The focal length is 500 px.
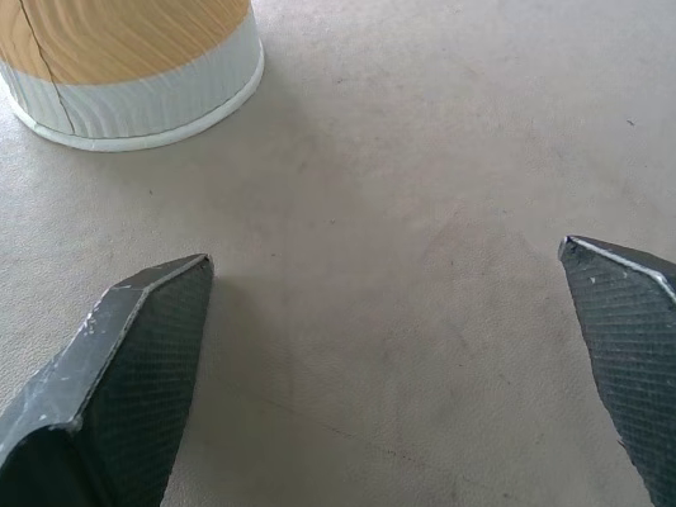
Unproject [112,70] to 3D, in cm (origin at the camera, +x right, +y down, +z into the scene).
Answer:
(-5.0, -4.1, 11.0)

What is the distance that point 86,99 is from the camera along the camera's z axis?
0.378 feet

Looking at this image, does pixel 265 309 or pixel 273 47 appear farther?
pixel 273 47

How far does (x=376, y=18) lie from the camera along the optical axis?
0.17 metres

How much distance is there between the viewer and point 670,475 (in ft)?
0.22

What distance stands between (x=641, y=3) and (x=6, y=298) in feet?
0.73

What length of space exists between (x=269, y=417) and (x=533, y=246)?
69 millimetres

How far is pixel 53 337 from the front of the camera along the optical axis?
9.7cm

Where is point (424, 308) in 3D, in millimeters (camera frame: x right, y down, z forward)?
(18, 11, 105)

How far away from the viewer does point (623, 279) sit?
0.259 feet

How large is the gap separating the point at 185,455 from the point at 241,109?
0.09 meters

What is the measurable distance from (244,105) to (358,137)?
1.32 inches

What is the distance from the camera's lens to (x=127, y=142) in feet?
0.41

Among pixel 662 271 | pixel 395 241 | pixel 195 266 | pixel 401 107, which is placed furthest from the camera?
pixel 401 107

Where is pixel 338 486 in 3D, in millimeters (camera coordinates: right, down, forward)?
(0, 39, 86)

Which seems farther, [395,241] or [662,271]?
[395,241]

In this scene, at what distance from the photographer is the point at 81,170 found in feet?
0.40

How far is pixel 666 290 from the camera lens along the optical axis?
6.9cm

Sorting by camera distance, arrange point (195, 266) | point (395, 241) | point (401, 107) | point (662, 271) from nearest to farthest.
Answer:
point (662, 271) < point (195, 266) < point (395, 241) < point (401, 107)

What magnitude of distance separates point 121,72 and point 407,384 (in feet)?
0.30

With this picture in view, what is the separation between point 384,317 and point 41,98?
0.313ft

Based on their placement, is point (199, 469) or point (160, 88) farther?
point (160, 88)

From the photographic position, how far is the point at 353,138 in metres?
0.13
